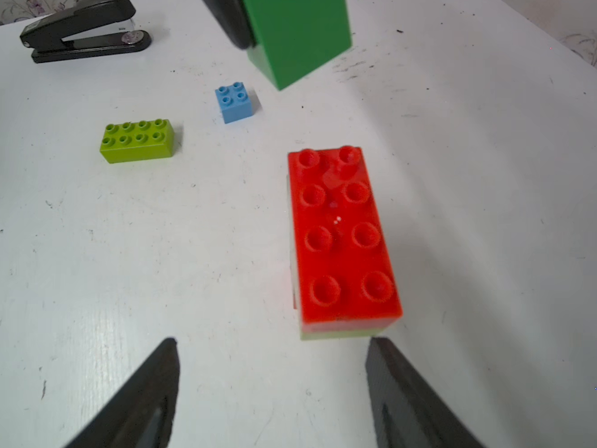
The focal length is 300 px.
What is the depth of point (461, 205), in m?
0.26
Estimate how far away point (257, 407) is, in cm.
19.5
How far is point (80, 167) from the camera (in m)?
0.31
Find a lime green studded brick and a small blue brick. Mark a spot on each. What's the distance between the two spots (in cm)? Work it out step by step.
Lime green studded brick: pixel (143, 139), depth: about 28.9 cm
Small blue brick: pixel (233, 98), depth: about 31.8 cm
Gap in the image plane: about 9.3 cm
Depth gap = 31.8 - 28.9 = 2.9 cm
Distance = sqrt(gap in the image plane^2 + depth gap^2) = sqrt(9.3^2 + 2.9^2) = 9.7 cm
